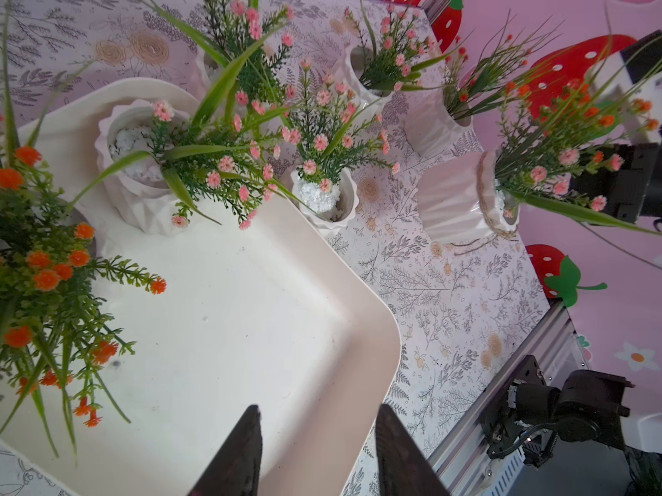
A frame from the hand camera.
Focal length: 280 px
[request] If the jaws kept going straight ahead, would they pass within 30 millimeters of the potted gypsophila at (322,128)? Answer yes or no.
[reply] No.
[request] Range to the potted gypsophila at (322,128)? In millimeters, please. Number only.
[reply] 242
